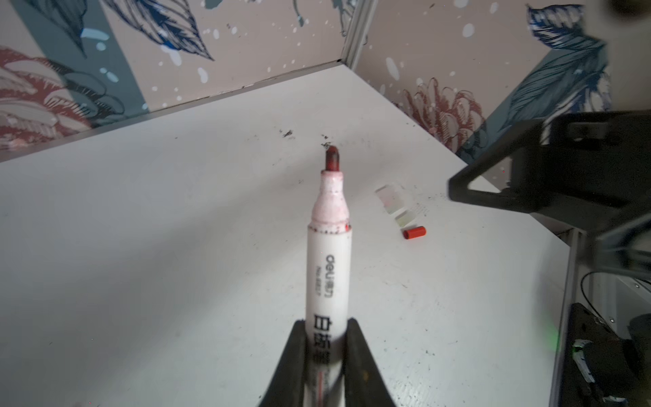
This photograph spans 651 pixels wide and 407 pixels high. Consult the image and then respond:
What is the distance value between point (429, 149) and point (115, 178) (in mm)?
607

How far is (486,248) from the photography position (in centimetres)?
43.6

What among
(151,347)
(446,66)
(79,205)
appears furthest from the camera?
(446,66)

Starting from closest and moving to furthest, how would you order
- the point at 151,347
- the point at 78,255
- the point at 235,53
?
1. the point at 151,347
2. the point at 78,255
3. the point at 235,53

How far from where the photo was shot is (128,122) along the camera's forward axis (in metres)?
0.39

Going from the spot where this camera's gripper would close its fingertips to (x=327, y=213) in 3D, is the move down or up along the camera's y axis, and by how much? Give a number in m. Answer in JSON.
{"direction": "up", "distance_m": 0.046}

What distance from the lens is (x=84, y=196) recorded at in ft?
0.99

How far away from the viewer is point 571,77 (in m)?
0.43

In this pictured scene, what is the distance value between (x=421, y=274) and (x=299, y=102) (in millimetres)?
419

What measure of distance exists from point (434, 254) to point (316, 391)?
38.9 cm

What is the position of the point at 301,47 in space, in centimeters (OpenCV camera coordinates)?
(-5.8, -36.2, 59.1)

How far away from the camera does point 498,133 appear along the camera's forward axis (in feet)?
1.81

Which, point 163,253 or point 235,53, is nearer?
point 163,253

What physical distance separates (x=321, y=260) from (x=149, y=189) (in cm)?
35.8

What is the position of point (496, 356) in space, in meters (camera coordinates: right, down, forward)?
(0.248, 0.212, 0.329)

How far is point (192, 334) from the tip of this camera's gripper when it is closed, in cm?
23.3

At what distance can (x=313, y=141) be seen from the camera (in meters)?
0.47

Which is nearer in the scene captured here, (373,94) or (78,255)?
(78,255)

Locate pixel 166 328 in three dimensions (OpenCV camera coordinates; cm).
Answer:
(-17.2, 13.3, 25.0)

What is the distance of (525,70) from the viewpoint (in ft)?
1.54

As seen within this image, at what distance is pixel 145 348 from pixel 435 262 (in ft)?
1.33

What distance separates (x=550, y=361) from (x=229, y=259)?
49.4 cm

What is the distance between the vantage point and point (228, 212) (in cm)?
34.1

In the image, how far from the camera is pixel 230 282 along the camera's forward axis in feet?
0.95

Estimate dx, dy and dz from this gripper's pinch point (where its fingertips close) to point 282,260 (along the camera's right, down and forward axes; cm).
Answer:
(-5.7, 3.0, 22.9)

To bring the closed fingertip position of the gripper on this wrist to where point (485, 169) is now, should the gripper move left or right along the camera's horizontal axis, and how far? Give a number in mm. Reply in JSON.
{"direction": "right", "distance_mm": 116}

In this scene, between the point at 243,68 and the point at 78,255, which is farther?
the point at 243,68
